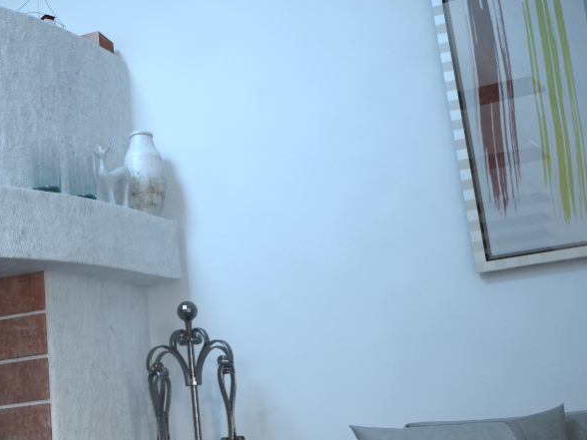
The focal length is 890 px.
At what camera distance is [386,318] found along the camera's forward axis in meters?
3.07

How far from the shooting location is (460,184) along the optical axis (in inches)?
122

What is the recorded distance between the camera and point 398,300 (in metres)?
3.07

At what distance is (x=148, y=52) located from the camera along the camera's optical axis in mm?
3557

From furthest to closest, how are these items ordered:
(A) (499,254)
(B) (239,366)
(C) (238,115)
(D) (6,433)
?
(C) (238,115) → (B) (239,366) → (A) (499,254) → (D) (6,433)

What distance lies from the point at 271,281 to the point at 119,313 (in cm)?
56

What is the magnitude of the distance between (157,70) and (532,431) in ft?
6.92

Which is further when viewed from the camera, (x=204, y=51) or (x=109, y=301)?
(x=204, y=51)

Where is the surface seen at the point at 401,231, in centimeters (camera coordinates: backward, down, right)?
(-311, 4, 38)

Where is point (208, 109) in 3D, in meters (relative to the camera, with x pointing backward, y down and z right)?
(-3.43, -0.43, -0.33)

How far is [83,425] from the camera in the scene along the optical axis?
2.84 metres

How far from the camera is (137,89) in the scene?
354 centimetres

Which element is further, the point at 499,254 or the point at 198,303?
the point at 198,303

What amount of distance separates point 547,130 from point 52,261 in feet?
5.52

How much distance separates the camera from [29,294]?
9.34 feet

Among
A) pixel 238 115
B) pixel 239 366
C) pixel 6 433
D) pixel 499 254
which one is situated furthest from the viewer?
pixel 238 115

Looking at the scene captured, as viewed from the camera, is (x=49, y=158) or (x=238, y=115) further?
(x=238, y=115)

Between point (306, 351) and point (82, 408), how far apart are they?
0.80 meters

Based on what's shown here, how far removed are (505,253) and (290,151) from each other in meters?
0.87

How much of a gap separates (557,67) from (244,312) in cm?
138

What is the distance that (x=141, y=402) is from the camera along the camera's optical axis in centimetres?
314

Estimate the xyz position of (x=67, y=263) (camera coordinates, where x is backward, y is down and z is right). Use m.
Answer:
(-2.80, 0.14, -0.72)

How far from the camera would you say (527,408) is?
2878 millimetres
